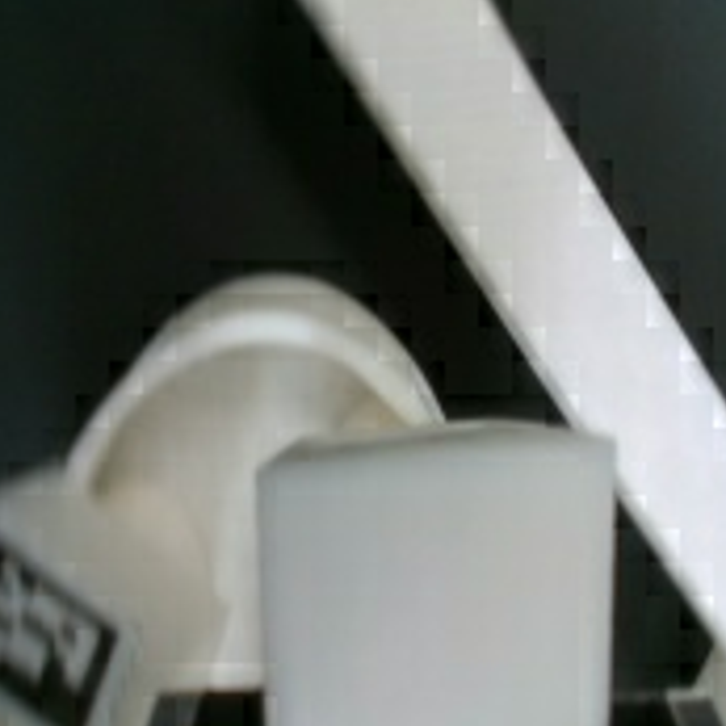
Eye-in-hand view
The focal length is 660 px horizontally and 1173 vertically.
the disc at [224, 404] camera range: 5.7 inches
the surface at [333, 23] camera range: 4.7 inches
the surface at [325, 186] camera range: 6.0 inches
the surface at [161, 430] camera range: 5.5 inches
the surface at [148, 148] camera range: 5.9 inches
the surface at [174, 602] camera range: 4.7 inches
